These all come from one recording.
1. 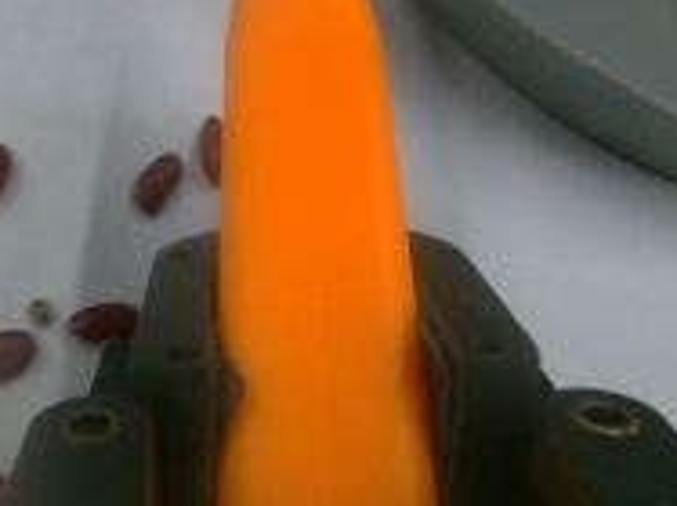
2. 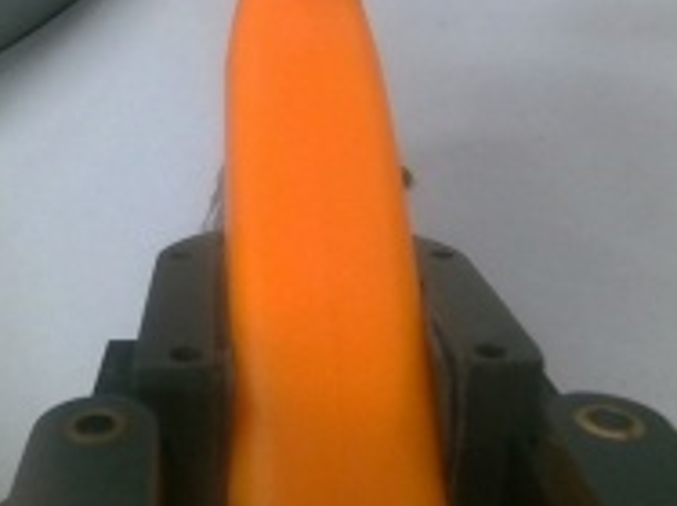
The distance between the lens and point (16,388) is 172 millimeters.
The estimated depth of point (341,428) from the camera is 77 millimeters.
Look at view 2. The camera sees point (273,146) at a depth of 90 millimeters.
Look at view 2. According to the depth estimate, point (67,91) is 220 millimeters from the camera.
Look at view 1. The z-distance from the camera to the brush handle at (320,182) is 85 millimeters.
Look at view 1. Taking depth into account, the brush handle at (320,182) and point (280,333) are 17 millimeters apart.
